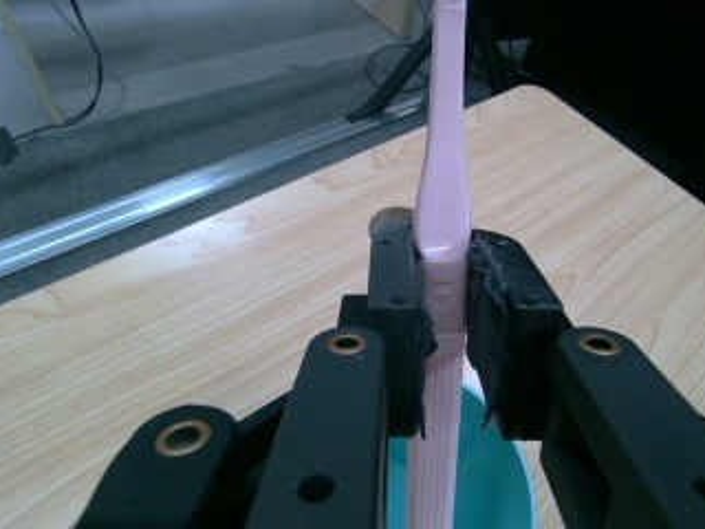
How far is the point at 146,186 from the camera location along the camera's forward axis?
1.24 m

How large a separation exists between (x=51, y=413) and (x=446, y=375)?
0.817ft

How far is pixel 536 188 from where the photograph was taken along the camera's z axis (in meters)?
0.40

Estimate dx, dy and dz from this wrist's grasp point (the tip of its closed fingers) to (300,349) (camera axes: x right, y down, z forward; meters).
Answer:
(-0.050, 0.050, 0.185)

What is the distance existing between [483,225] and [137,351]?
0.25 m

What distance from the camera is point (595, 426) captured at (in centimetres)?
5.8

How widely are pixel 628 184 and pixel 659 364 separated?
18.1 cm

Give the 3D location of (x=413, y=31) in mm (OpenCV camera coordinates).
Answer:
(236, -894, 1820)

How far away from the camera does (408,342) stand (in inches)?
3.05

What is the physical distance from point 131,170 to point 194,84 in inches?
15.84

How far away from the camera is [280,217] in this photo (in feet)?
1.17

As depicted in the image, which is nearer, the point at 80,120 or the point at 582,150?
the point at 582,150

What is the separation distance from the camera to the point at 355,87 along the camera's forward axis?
1.58 m

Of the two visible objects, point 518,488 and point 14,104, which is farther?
point 14,104

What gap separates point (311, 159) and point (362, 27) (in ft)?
2.55

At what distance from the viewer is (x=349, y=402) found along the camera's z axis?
0.203 ft

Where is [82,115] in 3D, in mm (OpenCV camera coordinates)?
(-716, -398, 1339)

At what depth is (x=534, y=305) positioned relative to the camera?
0.244 feet

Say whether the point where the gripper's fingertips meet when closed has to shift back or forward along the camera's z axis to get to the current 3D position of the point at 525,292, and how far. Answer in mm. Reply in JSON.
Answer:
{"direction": "back", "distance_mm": 33}

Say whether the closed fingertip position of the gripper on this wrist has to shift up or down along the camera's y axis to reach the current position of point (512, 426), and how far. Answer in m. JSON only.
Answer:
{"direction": "down", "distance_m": 0.026}

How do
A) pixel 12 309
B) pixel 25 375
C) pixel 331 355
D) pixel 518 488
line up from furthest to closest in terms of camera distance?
pixel 12 309
pixel 25 375
pixel 518 488
pixel 331 355

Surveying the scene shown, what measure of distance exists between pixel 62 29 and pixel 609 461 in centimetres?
196.7

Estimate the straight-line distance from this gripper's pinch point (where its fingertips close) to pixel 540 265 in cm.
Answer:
26.5

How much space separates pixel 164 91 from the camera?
58.05 inches

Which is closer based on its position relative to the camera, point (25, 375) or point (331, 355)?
point (331, 355)

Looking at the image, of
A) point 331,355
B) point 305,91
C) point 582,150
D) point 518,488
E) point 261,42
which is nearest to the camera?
point 331,355

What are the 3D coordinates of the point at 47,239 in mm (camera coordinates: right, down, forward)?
(-655, -55, 1090)
